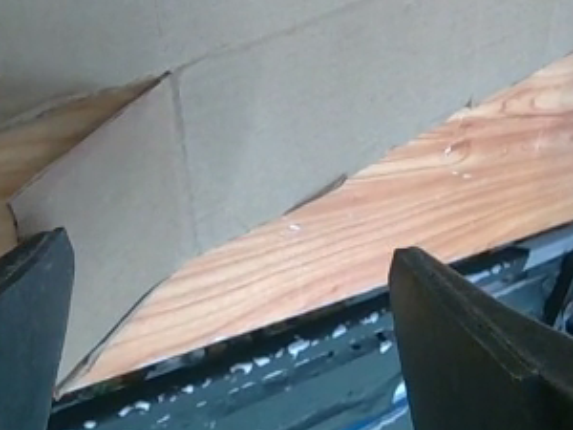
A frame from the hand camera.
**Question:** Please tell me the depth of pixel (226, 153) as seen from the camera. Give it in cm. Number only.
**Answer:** 20.4

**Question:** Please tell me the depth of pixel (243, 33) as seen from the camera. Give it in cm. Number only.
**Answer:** 18.7

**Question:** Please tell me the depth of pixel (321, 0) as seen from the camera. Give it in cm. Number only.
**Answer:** 20.2

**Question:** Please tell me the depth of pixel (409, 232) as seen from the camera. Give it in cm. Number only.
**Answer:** 30.0

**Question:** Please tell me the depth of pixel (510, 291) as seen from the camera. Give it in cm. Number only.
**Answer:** 41.3

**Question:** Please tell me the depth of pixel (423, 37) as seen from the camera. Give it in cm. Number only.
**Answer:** 24.4

